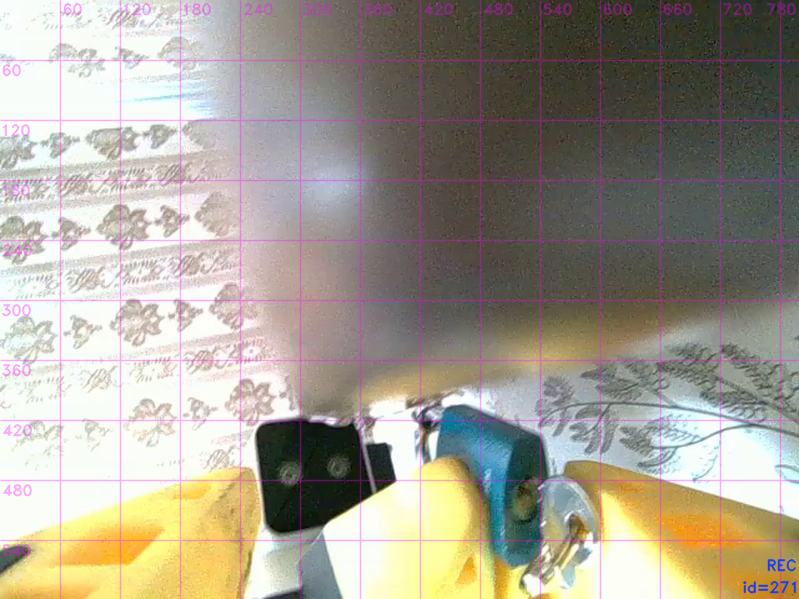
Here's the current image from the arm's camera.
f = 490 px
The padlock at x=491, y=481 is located 1.6 centimetres from the end effector's fingertips.
